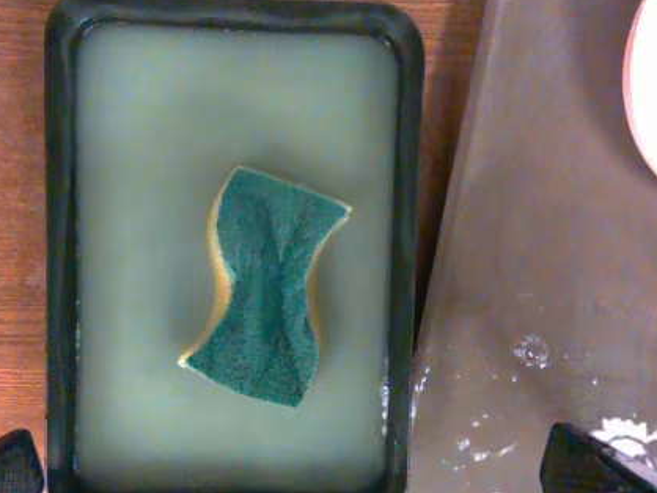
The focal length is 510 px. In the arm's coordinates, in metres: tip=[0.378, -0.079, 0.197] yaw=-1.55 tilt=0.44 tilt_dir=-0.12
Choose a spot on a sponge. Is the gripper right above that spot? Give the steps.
Sponge: pixel (274, 220)
Where the gripper would land: (271, 330)
Offset right in the image ≈ 0.000 m
Offset up in the image ≈ 0.059 m
Image right, in the arm's axes = (cos(yaw), sin(yaw)) = (cos(-1.55), sin(-1.55)) = (0.021, -1.000)
Image up, in the arm's axes = (-sin(yaw), cos(yaw)) = (1.000, 0.021)
Move = offset right × image right + offset up × image up = 0.000 × (0.021, -1.000) + 0.059 × (1.000, 0.021) = (0.059, 0.001) m
Goal = tip + move = (0.378, -0.079) + (0.059, 0.001) = (0.437, -0.078) m
Length of the move = √(0.059² + 0.001²) = 0.059 m
Lined up (within 0.02 m)? 0.059 ≥ 0.02, so no
